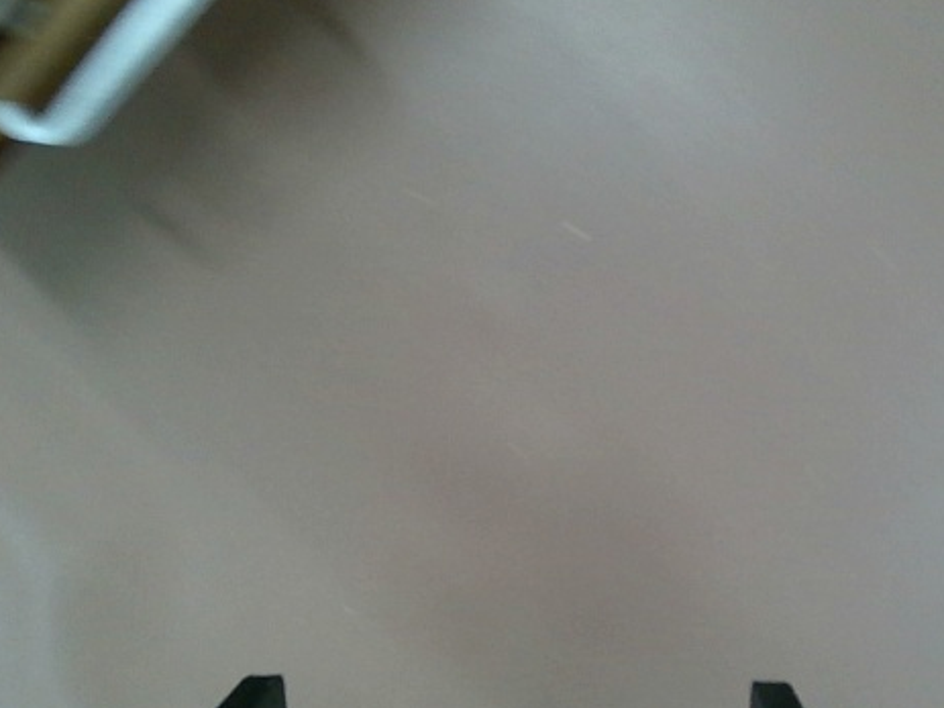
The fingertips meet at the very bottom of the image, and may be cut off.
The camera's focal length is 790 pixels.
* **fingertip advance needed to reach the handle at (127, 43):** 8.8 inches
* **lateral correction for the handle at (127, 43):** left
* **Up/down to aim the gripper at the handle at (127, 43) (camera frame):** up
